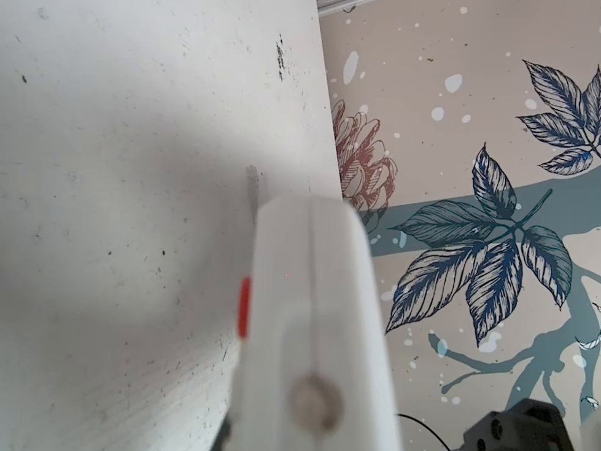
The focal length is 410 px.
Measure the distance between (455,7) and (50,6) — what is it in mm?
777

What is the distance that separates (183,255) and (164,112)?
0.285 ft

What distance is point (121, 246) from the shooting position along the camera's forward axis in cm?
21.4

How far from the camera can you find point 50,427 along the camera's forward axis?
6.65 inches

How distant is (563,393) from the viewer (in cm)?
73.5

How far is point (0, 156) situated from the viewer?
0.155m

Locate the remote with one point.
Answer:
(317, 360)

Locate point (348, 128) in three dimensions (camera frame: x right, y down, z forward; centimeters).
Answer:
(9.7, -18.9, 84.0)

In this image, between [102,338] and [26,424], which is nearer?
[26,424]

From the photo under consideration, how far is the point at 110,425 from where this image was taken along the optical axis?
19.8 cm

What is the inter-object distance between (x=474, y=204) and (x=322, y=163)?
0.307 metres

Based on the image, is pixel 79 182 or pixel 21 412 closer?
pixel 21 412

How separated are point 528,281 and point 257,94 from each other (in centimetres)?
58.4

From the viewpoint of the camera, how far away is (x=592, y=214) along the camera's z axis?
70.5 cm

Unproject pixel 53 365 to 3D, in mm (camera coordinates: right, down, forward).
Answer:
(-100, 52, 172)

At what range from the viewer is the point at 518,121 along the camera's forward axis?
28.98 inches

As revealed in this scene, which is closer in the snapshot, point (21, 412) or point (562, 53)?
point (21, 412)

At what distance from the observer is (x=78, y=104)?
193mm
